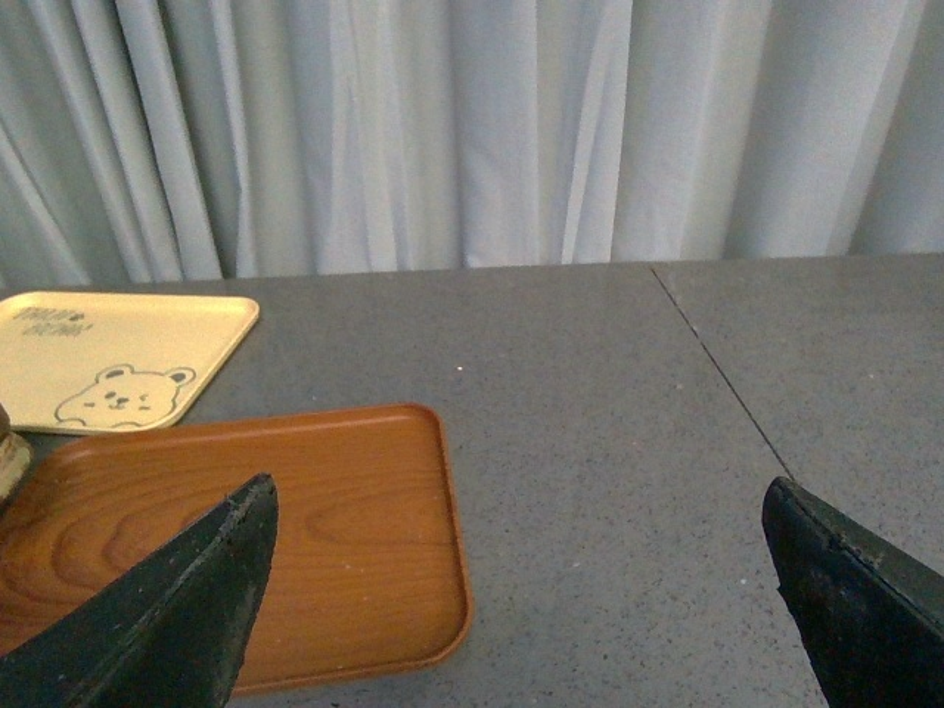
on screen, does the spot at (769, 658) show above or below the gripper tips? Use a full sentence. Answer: In the 2D image, the spot at (769, 658) is below the gripper tips.
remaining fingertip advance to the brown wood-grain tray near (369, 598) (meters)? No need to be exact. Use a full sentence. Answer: The along-axis distance from the fingertips to the brown wood-grain tray near (369, 598) works out to 0.15 meters.
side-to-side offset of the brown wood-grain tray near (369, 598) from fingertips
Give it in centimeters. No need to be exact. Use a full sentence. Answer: To line the gripper up with the brown wood-grain tray near (369, 598), it needs to move 7 centimeters left.
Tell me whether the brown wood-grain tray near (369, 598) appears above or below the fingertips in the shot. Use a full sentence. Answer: The brown wood-grain tray near (369, 598) appears below the fingertips in the shot.
